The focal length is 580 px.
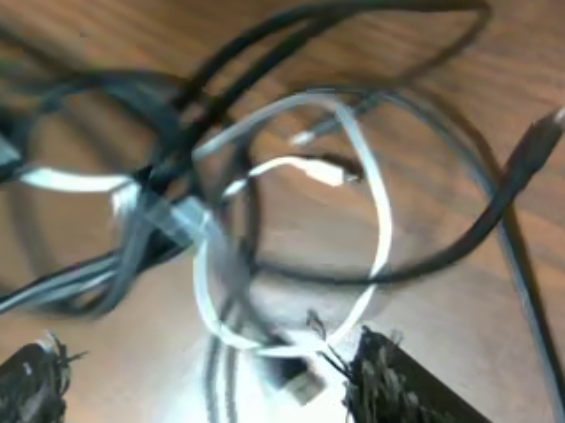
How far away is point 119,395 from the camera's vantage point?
33.8 cm

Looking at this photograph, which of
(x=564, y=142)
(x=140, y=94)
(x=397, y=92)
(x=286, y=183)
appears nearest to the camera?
(x=564, y=142)

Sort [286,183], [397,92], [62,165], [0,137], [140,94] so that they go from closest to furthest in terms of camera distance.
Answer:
[0,137] → [397,92] → [286,183] → [140,94] → [62,165]

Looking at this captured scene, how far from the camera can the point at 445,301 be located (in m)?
0.272

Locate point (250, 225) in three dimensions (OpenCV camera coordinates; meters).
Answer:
(-0.018, 0.007, 0.308)

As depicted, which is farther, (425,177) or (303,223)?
(303,223)

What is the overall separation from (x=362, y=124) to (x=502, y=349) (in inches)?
4.57

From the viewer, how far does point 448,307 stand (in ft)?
0.890

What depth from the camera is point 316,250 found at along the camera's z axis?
0.294m

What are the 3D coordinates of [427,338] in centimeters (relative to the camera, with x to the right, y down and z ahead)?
(6.3, 5.7, 27.4)

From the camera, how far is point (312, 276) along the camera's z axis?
0.295 meters

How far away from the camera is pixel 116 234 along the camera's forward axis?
341mm

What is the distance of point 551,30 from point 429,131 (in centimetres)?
6.3

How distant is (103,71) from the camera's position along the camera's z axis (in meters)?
0.348

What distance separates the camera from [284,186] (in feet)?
0.989

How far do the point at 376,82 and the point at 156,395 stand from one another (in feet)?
0.685

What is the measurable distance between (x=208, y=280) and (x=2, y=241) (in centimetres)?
16.6

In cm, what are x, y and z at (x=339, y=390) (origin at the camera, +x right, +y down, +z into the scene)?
(2.6, 8.6, 28.9)

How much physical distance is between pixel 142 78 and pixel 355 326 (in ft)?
0.609

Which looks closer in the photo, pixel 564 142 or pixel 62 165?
pixel 564 142

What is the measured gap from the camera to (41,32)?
37.0 cm

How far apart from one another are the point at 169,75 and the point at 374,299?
16.9 cm
